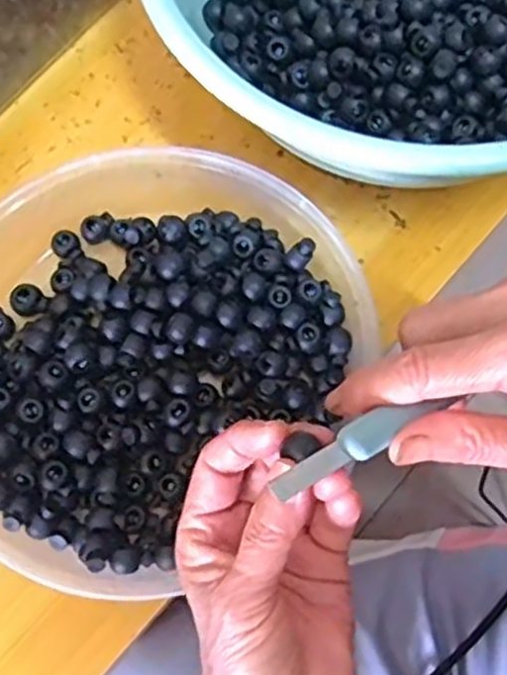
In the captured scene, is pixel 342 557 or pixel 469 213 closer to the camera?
pixel 342 557

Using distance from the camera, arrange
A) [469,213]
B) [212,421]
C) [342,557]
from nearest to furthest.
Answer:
[342,557]
[212,421]
[469,213]

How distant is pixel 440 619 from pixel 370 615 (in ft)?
0.13

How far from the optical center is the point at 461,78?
405 millimetres

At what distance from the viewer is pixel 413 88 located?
0.41 metres

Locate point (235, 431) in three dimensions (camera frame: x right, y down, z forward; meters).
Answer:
(-0.007, 0.036, 0.281)

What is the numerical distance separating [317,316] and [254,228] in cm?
6.1

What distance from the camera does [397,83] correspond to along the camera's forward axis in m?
0.41

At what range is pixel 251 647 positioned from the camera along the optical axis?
9.96 inches

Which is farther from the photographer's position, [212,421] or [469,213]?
[469,213]

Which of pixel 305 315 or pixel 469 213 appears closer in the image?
pixel 305 315

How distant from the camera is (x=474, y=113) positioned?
0.41 m

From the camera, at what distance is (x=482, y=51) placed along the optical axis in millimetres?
400

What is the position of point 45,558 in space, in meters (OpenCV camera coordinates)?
(-0.097, 0.104, 0.350)

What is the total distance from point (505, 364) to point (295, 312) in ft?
0.52

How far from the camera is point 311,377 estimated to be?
393mm

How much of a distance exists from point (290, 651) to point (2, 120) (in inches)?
13.97

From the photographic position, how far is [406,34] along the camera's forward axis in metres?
0.40

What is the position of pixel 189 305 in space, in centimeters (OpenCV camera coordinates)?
(-3.3, -1.6, 39.3)

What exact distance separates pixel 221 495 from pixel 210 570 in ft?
0.09

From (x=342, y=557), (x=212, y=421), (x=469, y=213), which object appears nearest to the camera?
(x=342, y=557)

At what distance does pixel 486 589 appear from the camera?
16.20 inches
